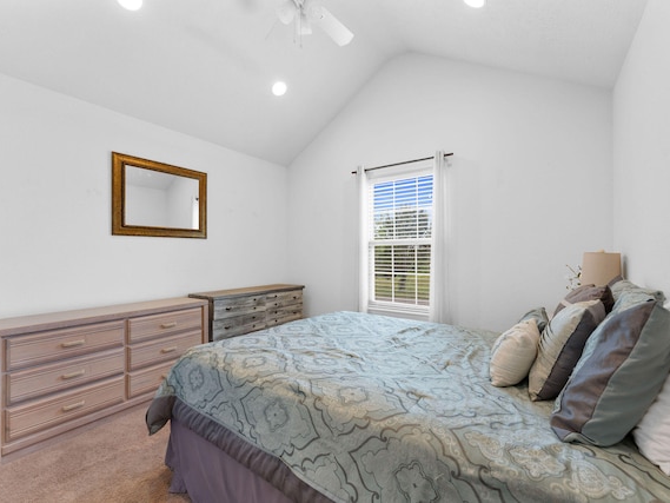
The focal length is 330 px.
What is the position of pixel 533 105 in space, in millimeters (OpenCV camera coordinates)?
(1709, -1251, 2786)

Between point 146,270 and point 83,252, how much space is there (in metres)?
0.52

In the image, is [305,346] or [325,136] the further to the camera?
[325,136]

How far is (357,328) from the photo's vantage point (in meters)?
2.35

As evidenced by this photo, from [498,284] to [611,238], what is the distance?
0.89 meters

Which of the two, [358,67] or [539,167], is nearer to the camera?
[539,167]

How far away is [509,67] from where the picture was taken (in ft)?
9.30

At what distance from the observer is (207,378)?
1.58 metres

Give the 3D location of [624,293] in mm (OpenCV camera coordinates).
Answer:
(1139, 167, 1271)

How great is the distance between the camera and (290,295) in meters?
3.98

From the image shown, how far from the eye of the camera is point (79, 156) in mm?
2631

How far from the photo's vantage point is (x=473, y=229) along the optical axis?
3.09 meters

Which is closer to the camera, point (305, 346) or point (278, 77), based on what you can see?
point (305, 346)

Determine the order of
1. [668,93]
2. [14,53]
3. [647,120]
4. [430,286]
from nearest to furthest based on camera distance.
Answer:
[668,93]
[647,120]
[14,53]
[430,286]

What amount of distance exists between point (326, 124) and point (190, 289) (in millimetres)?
2508

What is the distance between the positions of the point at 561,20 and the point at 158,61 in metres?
2.83

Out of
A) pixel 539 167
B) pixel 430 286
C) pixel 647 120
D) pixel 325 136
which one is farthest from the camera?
pixel 325 136

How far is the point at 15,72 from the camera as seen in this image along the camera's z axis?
90.6 inches

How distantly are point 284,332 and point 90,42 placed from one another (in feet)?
7.94

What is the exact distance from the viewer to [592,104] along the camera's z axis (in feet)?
8.37

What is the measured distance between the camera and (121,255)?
9.49 ft

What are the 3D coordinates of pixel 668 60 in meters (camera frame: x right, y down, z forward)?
(1.40, -0.80, 1.35)

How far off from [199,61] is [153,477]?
2.98m
